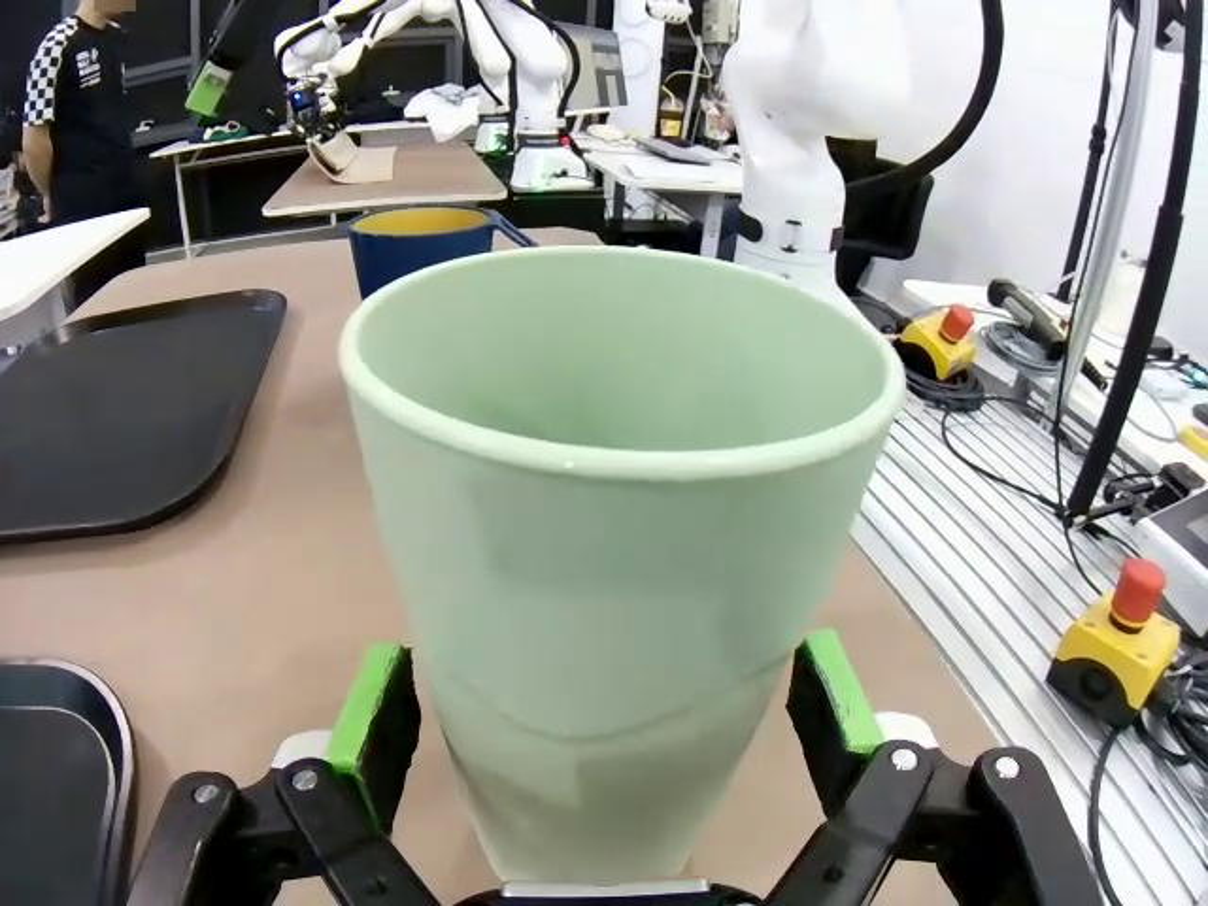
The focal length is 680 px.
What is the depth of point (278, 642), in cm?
23.7
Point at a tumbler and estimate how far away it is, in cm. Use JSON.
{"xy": [614, 548], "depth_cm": 7.4}
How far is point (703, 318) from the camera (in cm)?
13.8
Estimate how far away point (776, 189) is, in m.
0.64
